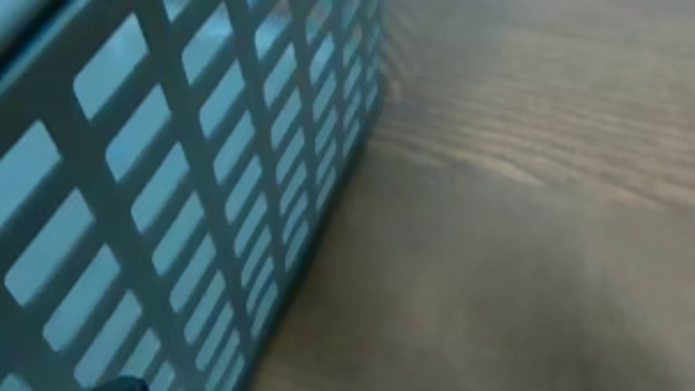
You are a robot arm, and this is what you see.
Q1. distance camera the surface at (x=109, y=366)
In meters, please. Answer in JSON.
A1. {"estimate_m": 0.227}

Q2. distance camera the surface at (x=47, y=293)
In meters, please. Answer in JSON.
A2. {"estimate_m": 0.186}

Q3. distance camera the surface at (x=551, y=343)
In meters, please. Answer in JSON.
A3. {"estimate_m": 0.378}

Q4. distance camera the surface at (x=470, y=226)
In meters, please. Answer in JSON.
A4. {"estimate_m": 0.428}

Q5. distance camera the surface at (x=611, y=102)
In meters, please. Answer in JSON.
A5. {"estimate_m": 0.474}

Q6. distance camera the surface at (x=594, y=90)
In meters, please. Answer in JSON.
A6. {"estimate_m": 0.481}

